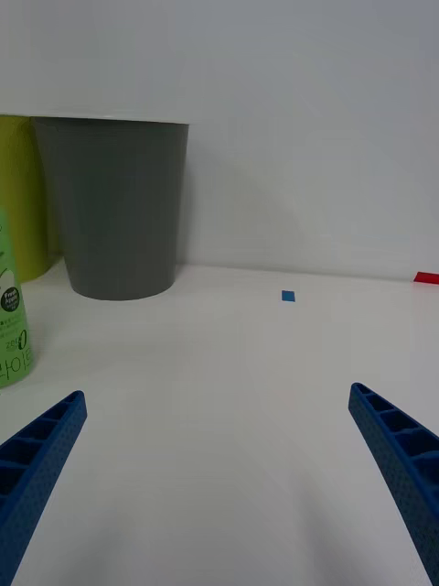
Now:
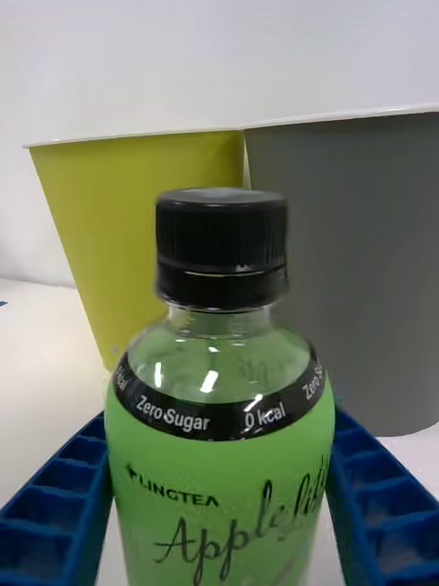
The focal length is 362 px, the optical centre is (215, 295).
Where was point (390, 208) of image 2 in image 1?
[97, 164]
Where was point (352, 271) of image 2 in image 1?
[88, 198]
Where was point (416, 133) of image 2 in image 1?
[100, 128]
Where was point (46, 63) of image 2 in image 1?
out of view
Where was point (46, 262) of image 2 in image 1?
out of view
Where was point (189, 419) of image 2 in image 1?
out of view
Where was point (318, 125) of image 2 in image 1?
[57, 119]
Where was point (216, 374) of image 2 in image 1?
out of view
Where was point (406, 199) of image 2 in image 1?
[104, 159]
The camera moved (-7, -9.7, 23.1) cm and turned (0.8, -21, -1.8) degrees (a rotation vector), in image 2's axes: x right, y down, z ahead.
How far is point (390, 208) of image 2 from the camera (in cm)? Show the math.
Match in image 1: (97, 164)
Lens distortion: small
Without the rotation = (97, 164) rotated by (-0.8, 21, 1.8) degrees = (238, 174)
Shift in x = 238 − 390 = -152 px
Pixels from centre = 238 − 215 = 23 px
Depth = (focal length × move right − pixels from centre × move ahead) / shift = (362 × (-7) − 23 × 23.1) / (-152) = (-2534 − 531.3) / (-152) = -3065.3 / (-152) = 20.2 cm
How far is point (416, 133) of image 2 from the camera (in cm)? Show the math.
Match in image 1: (100, 128)
Lens distortion: small
Without the rotation = (100, 128) rotated by (-0.8, 21, 1.8) degrees = (242, 140)
Shift in x = 242 − 416 = -174 px
Pixels from centre = 242 − 215 = 27 px
Depth = (focal length × move right − pixels from centre × move ahead) / shift = (362 × (-7) − 27 × 23.1) / (-174) = (-2534 − 623.7) / (-174) = -3157.7 / (-174) = 18.1 cm
